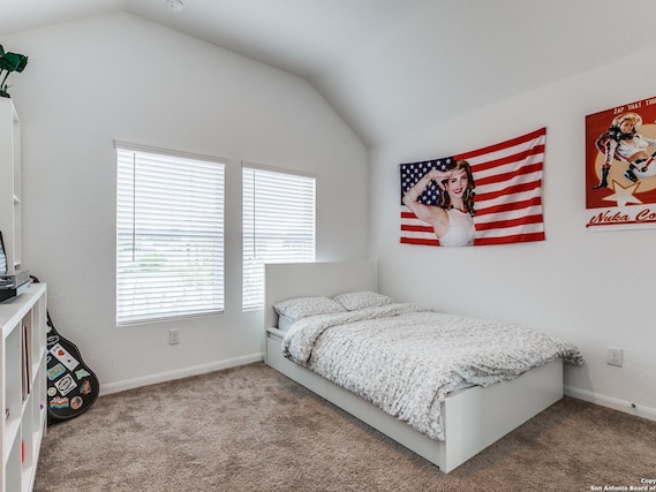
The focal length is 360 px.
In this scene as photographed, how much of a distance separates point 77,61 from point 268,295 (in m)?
2.31

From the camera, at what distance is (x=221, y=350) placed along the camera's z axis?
10.4 feet

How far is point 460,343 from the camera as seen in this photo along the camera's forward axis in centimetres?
223

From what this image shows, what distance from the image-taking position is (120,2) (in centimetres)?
257

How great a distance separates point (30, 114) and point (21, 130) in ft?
0.42

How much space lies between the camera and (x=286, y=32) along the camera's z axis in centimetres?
298

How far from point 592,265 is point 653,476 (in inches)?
50.6

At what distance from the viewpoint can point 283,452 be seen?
191cm

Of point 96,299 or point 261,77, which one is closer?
point 96,299

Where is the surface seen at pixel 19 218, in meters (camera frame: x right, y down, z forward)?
(-2.04, -0.18, 2.32)

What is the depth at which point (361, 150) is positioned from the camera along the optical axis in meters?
4.28

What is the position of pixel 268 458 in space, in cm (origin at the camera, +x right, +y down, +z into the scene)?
(-31, 110, 186)

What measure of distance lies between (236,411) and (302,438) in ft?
1.83

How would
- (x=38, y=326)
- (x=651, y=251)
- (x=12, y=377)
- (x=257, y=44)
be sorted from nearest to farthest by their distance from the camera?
(x=12, y=377), (x=38, y=326), (x=651, y=251), (x=257, y=44)

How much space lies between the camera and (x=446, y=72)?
9.91 ft

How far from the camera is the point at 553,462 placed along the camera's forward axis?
1.84 meters

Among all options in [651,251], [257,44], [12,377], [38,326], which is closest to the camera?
[12,377]

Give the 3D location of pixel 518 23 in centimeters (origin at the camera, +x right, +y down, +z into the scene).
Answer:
(131, -153, 249)

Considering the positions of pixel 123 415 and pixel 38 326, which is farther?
pixel 123 415

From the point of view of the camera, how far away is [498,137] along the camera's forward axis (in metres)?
3.07

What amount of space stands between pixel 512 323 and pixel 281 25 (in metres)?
3.05

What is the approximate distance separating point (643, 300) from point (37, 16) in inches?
169

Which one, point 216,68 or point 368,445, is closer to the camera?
point 368,445
